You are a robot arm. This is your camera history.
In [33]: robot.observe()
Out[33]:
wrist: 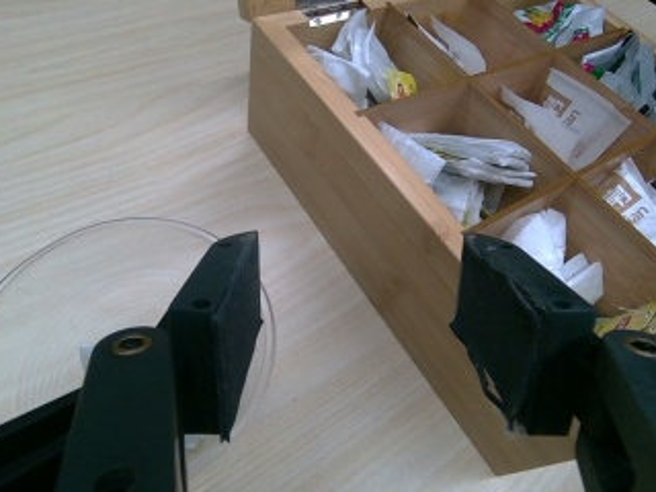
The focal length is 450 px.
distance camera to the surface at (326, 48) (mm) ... 237
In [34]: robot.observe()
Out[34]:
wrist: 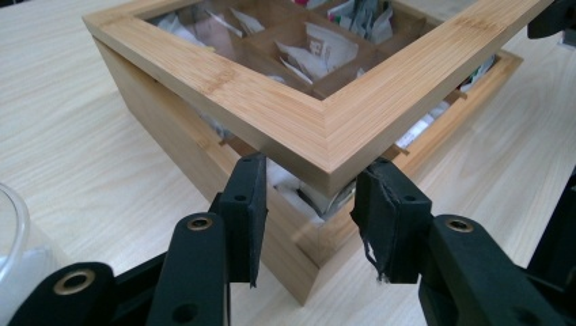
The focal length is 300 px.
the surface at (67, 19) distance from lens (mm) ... 363
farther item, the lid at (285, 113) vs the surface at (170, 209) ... surface at (170, 209)
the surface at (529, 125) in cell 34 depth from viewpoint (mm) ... 282
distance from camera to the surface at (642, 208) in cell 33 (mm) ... 213
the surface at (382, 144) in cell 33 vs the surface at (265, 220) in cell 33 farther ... surface at (265, 220) in cell 33
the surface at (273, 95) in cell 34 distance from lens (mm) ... 103
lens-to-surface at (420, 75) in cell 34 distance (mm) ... 109
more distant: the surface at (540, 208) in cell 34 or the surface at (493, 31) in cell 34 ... surface at (540, 208) in cell 34
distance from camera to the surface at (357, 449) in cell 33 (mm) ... 188
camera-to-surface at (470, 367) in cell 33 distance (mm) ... 177
